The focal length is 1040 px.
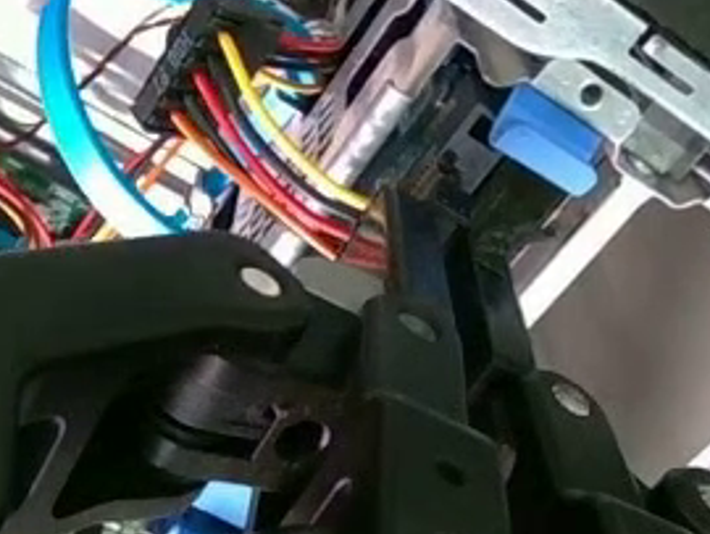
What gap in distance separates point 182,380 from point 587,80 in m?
0.08

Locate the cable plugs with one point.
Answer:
[193, 51]

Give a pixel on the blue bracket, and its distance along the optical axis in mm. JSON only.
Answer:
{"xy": [545, 138], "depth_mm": 155}

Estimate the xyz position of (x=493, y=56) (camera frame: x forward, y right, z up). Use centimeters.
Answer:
(15.5, 2.0, 3.1)

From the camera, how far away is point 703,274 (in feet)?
0.74

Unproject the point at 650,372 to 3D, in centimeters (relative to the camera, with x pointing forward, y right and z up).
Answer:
(22.1, 6.3, -2.3)

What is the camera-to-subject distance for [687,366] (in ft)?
0.68

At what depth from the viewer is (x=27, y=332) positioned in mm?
87

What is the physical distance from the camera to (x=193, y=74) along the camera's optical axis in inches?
6.35

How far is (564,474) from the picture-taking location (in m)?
0.11

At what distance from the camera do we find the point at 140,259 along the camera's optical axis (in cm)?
10.5

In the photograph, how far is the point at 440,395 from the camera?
10.6 centimetres

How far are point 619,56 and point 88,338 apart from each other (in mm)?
85

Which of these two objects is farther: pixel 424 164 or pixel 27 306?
pixel 424 164

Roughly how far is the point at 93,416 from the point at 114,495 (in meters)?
0.02

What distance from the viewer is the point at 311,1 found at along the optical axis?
0.26 m
